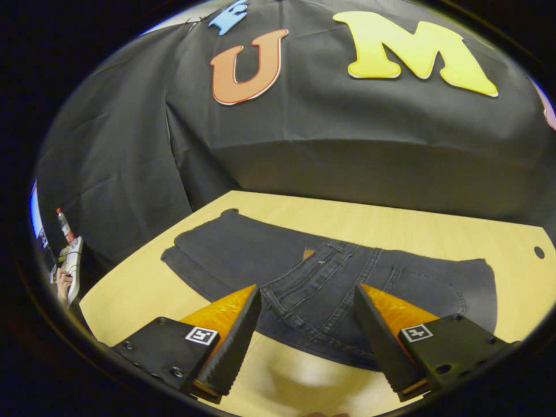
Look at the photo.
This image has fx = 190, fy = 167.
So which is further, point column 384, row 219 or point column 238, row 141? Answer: Point column 238, row 141.
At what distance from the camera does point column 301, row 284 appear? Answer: 240 mm.
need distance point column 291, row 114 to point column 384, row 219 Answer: 371 mm.
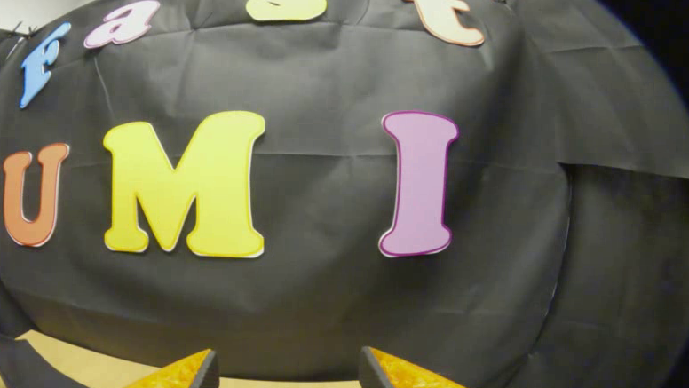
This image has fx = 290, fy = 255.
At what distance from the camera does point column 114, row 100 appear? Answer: 452 mm.
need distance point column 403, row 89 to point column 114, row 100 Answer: 629 mm.
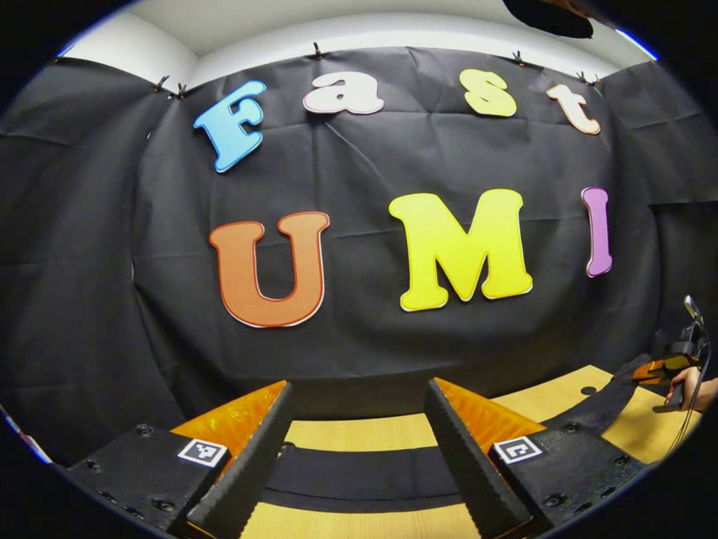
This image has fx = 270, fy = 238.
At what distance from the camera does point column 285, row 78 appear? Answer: 615 mm.
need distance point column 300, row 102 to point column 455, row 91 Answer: 451 mm.
